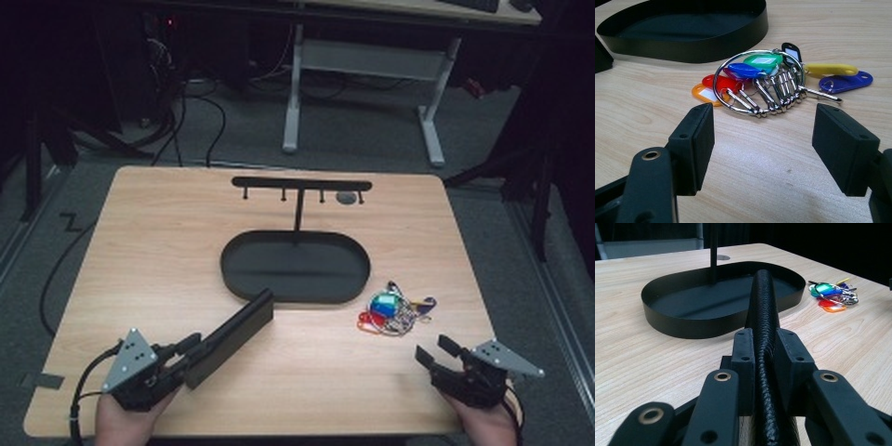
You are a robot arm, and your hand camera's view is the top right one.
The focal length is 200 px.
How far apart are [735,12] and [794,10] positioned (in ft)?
0.320

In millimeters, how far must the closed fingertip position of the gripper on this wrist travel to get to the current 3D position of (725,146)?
55

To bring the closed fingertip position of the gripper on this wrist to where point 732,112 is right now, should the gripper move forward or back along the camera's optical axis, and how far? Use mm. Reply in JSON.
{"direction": "forward", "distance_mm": 68}

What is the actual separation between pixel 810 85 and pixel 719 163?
0.354 ft

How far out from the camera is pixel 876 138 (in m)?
0.068

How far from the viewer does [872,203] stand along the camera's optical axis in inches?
2.61

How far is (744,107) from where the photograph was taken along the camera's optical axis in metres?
0.181

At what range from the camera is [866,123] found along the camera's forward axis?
14.7 centimetres

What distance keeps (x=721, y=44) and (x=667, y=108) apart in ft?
0.311

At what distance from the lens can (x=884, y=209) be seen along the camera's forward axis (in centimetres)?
6.1

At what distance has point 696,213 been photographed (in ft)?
0.411

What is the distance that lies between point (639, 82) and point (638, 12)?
0.235 metres

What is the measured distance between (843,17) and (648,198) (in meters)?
0.309

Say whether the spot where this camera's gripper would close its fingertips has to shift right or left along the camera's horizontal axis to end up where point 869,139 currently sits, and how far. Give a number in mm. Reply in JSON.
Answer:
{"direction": "right", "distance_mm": 32}

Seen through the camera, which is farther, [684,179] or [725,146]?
[725,146]

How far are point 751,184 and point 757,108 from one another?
63 mm

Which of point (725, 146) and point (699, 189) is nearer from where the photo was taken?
point (699, 189)

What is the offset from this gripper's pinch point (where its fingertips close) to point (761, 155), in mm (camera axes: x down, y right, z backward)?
(25, 2, -33)

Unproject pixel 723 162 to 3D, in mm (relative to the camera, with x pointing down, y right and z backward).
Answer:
(37, -14, -148)

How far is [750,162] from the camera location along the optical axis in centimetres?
14.3

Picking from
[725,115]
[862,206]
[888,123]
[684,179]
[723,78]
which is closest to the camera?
[684,179]

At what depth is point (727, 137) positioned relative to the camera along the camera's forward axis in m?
0.162

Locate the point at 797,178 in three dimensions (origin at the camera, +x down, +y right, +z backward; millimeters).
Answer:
(43, 35, -129)

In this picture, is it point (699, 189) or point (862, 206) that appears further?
point (862, 206)

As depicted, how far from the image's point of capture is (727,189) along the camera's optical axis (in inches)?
5.22

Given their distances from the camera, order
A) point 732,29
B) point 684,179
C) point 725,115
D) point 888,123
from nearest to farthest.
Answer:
point 684,179
point 888,123
point 725,115
point 732,29

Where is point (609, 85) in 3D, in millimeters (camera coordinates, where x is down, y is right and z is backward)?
(-33, -168, -255)
